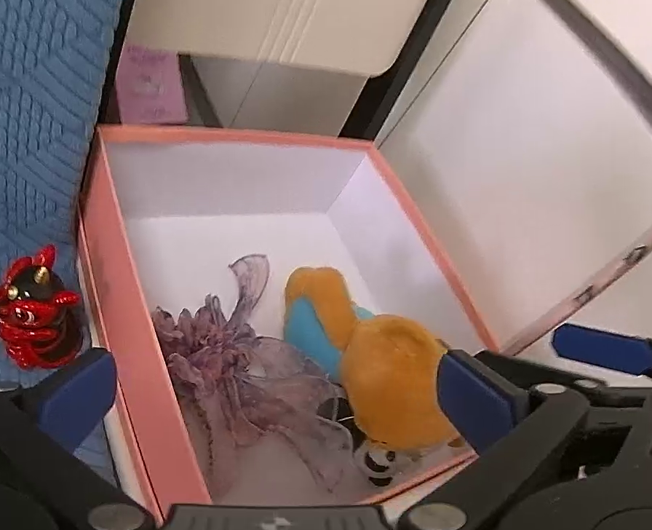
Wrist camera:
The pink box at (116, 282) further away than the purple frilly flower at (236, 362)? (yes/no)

no

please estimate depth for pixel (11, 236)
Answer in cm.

40.9 cm

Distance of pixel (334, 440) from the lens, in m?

0.433 m

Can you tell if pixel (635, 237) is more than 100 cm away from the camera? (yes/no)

no

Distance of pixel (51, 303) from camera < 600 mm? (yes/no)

yes

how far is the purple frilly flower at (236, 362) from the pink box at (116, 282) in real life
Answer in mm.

129 mm

